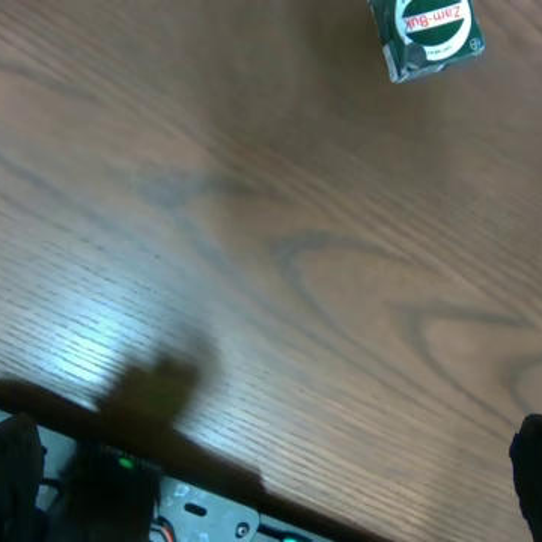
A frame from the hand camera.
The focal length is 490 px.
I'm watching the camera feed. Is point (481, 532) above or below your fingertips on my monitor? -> Below.
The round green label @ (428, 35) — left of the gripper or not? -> No.
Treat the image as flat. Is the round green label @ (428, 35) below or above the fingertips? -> Above.
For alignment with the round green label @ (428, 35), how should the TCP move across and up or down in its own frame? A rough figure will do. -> 10 cm right, 7 cm up.
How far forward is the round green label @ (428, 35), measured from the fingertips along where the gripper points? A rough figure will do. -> 29 cm forward.
